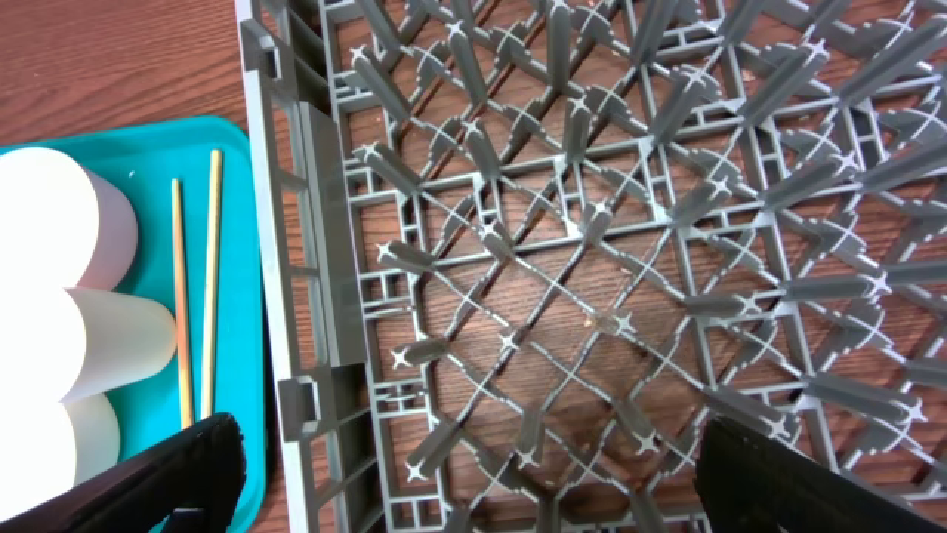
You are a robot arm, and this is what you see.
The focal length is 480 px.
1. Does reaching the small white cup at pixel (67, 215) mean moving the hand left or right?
Left
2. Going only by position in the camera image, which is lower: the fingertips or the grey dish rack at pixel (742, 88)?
The fingertips
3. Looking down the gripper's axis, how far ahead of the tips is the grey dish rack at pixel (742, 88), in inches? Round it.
9 inches
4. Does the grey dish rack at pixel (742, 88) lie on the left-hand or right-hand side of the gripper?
Right
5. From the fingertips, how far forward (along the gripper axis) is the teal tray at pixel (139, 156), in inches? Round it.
12 inches
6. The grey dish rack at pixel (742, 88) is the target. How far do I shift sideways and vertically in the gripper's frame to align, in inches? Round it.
Right: 6 inches and up: 2 inches
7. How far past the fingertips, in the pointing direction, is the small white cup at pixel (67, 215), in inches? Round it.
9 inches
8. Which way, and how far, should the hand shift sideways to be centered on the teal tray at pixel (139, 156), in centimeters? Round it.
Left: 26 centimeters
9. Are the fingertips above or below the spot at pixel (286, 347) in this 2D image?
Below
